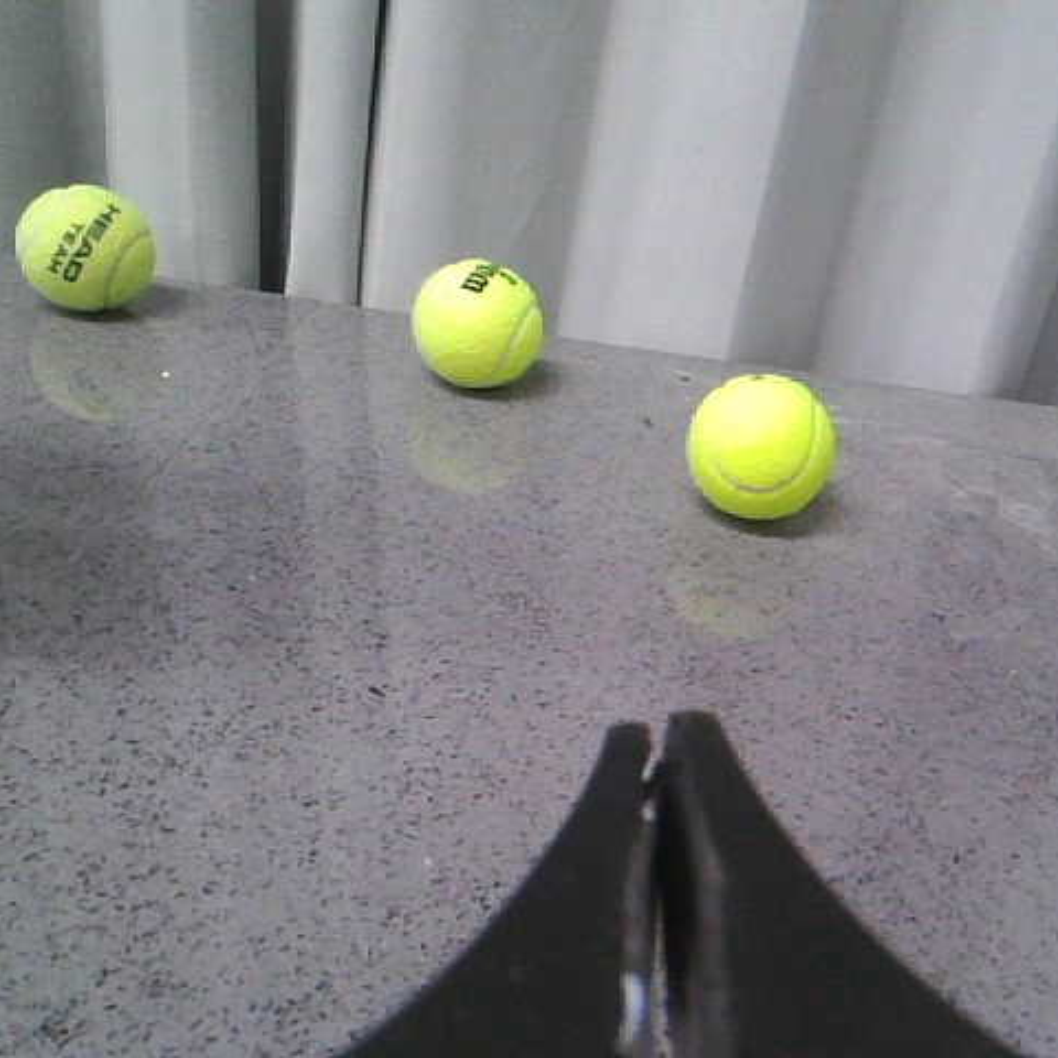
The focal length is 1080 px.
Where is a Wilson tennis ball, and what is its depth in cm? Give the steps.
Pixel: (87, 252)
Endpoints: (85, 186), (85, 309)
Apparent span = 309 − 186 = 123 px
Physical span ≈ 6.4 cm
Distance from the camera = focal length × physical span ÷ apparent span = 1080 × 6.4 ÷ 123 = 56.2 cm
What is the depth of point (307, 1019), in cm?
25.4
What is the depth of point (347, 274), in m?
0.672
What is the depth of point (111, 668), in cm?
34.8
